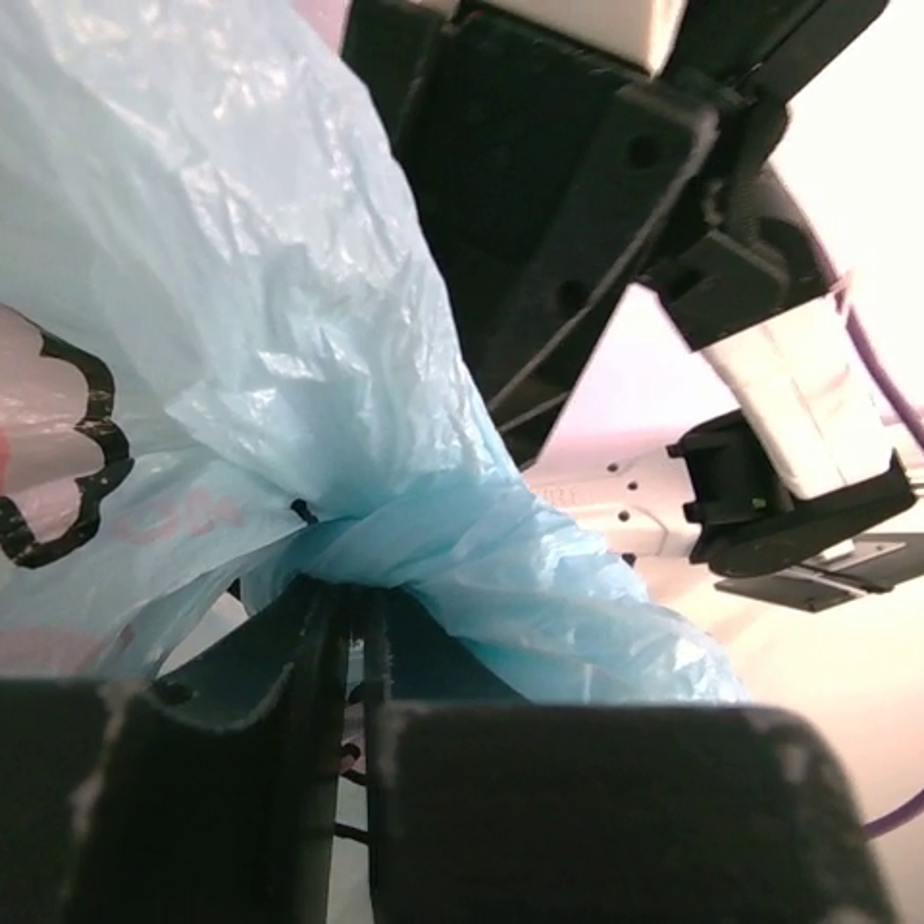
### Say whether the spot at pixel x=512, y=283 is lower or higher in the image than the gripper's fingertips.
Higher.

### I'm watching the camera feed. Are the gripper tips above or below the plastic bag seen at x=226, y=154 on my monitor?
Below.

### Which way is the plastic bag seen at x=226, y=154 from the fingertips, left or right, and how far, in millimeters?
Left by 18 mm.

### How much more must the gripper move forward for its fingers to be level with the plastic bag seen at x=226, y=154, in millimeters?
Approx. 25 mm.

